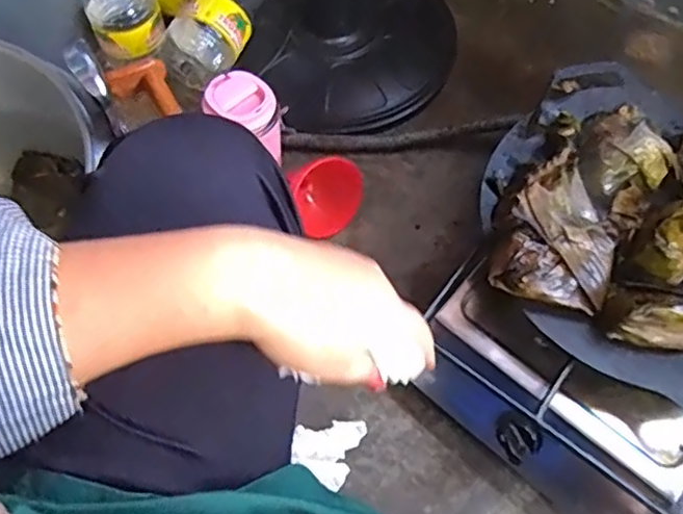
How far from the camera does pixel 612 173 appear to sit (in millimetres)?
685

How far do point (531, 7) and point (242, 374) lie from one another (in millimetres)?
872

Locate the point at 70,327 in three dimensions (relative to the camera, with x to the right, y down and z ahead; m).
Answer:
(-0.125, 0.032, 0.290)

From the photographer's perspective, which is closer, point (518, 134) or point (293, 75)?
point (518, 134)

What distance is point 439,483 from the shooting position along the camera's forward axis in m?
0.733

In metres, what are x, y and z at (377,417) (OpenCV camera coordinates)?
(0.041, 0.186, 0.763)

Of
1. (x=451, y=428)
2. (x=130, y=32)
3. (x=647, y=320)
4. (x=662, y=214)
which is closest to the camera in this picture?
(x=647, y=320)

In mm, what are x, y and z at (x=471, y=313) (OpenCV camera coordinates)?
(140, 60, 710)

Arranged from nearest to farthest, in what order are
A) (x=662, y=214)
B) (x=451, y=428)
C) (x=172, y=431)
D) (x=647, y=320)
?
(x=172, y=431) → (x=647, y=320) → (x=662, y=214) → (x=451, y=428)

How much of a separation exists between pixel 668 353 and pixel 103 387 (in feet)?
1.752

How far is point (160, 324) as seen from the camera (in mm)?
300

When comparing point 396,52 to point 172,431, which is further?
point 396,52

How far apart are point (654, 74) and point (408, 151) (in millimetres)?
397

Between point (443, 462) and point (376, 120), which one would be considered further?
point (376, 120)

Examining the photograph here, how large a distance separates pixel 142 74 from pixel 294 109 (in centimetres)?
34.3

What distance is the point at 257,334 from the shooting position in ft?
1.030

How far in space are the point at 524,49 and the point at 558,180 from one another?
0.445m

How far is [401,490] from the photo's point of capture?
731 millimetres

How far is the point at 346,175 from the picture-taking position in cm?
81.5

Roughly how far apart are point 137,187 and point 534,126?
1.605 feet

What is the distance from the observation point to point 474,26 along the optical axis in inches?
39.68

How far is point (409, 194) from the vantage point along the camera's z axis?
0.894 metres

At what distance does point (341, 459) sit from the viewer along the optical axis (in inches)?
28.45
